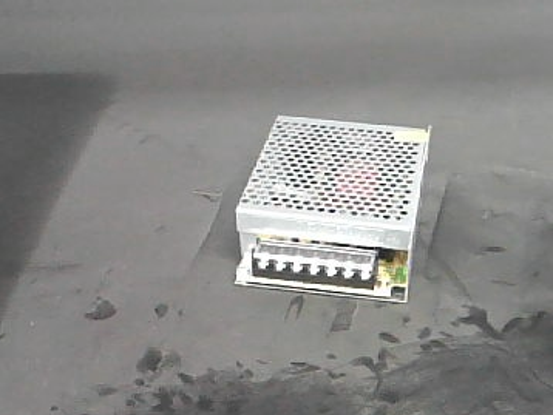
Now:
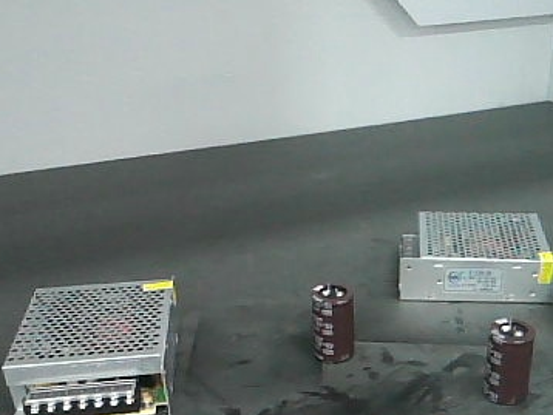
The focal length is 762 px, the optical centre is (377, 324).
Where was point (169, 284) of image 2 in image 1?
[425, 137]
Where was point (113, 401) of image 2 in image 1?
[347, 273]
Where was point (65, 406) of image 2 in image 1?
[295, 267]
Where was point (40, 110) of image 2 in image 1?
out of view
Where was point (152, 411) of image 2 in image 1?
[387, 291]
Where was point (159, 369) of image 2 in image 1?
[406, 246]
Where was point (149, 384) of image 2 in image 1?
[387, 258]
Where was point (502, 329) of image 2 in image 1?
out of view
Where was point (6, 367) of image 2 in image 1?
[240, 211]
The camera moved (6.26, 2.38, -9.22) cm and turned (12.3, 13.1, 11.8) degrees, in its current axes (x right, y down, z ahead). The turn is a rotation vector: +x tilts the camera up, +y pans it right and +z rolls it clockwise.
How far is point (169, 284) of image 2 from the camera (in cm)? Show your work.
Match in image 1: (425, 137)
Lens distortion: small
Without the rotation = (425, 137) rotated by (-12.3, -13.1, -11.8) degrees = (229, 314)
Disparity in x = 229 − 169 = 60 px
Pixels from centre = 229 − 377 = -148 px
Depth = (focal length × move right − pixels from centre × move ahead) ÷ disparity = (762 × 6.26 − (-148) × (-9.22)) ÷ 60 = (4770.12 − 1364.56) ÷ 60 = 3405.56 ÷ 60 = 56.8 cm
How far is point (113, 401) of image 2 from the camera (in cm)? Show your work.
Match in image 1: (347, 273)
Lens distortion: small
Without the rotation = (347, 273) rotated by (-12.3, -13.1, -11.8) degrees = (174, 464)
Disparity in y = 464 − 401 = 63 px
Pixels from centre = 464 − 324 = 140 px
Depth = (focal length × move down − pixels from centre × move ahead) ÷ disparity = (762 × 2.38 − 140 × (-9.22)) ÷ 63 = (1813.56 − (-1290.8)) ÷ 63 = 3104.36 ÷ 63 = 49.3 cm
